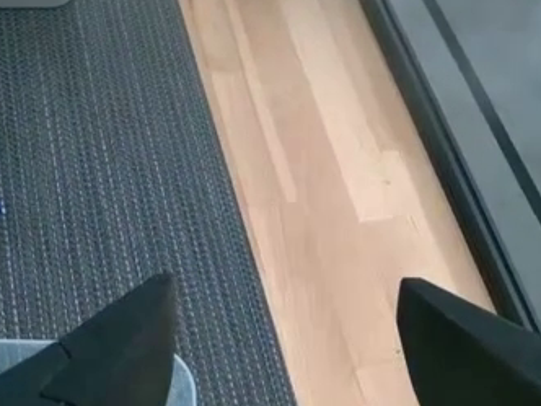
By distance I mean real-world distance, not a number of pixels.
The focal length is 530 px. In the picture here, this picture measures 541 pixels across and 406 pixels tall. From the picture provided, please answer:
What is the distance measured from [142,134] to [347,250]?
7.15 inches

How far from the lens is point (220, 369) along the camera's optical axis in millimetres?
337

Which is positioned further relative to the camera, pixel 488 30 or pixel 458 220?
pixel 488 30

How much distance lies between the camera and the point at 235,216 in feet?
1.297

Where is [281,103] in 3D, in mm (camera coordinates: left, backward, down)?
(-8, -465, -86)

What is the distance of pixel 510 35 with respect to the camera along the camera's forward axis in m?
2.280

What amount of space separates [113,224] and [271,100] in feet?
0.603

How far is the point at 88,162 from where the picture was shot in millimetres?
370

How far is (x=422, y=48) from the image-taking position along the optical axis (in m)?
2.018

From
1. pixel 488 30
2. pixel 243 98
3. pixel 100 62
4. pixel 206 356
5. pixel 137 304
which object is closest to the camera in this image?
pixel 137 304

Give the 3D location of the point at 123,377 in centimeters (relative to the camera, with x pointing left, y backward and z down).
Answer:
(2.0, -7.1, 2.4)

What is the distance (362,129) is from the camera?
1.597ft

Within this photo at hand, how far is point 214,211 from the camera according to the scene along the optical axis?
38.9 centimetres

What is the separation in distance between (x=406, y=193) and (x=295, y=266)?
13.7 centimetres

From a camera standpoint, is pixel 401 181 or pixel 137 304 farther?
pixel 401 181

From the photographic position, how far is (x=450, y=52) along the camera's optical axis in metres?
2.062

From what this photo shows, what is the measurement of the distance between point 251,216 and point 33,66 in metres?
0.200

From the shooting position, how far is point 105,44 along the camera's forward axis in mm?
424

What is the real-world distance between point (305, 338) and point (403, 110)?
256 mm

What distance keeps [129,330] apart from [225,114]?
37.1 cm

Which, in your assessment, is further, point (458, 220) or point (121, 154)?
point (458, 220)

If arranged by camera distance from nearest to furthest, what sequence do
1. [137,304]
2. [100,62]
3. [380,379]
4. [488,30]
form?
1. [137,304]
2. [380,379]
3. [100,62]
4. [488,30]

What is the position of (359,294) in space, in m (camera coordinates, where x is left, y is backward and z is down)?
(-0.066, -0.403, 0.069)
